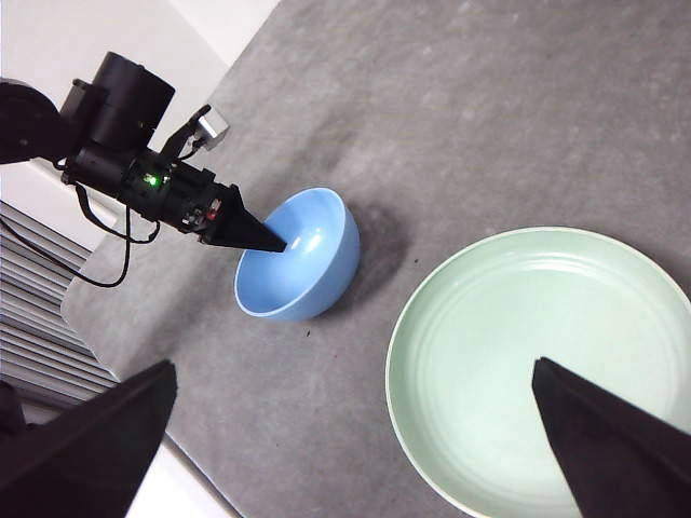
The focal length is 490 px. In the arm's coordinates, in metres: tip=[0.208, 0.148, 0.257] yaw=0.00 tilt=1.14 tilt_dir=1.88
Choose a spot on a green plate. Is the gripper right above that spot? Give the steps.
Green plate: at (569, 296)
Where the gripper would land: below the image
Offset right in the image ≈ 0.035 m
Offset up in the image ≈ 0.141 m
Image right, in the arm's axes = (cos(yaw), sin(yaw)) = (cos(0.00), sin(0.00)) = (1.000, 0.000)
Image up, in the arm's axes = (-sin(yaw), cos(yaw)) = (0.000, 1.000)
Move = offset right × image right + offset up × image up = 0.035 × (1.000, 0.000) + 0.141 × (0.000, 1.000) = (0.035, 0.141) m
Goal = tip + move = (0.208, 0.148) + (0.035, 0.141) = (0.243, 0.289) m
Distance to move = √(0.035² + 0.141²) = 0.145 m
Lined up (within 0.02 m)? 0.145 ≥ 0.02, so no
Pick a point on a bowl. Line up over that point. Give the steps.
Bowl: at (296, 283)
Where the gripper would land: below the image
Offset right in the image ≈ -0.198 m
Offset up in the image ≈ 0.226 m
Image right, in the arm's axes = (cos(yaw), sin(yaw)) = (cos(0.00), sin(0.00)) = (1.000, 0.000)
Image up, in the arm's axes = (-sin(yaw), cos(yaw)) = (0.000, 1.000)
Move = offset right × image right + offset up × image up = -0.198 × (1.000, 0.000) + 0.226 × (0.000, 1.000) = (-0.198, 0.226) m
Goal = tip + move = (0.208, 0.148) + (-0.198, 0.226) = (0.010, 0.374) m
Distance to move = √((-0.198)² + 0.226²) = 0.300 m
Already lined up (within 0.02 m)? 0.300 ≥ 0.02, so no
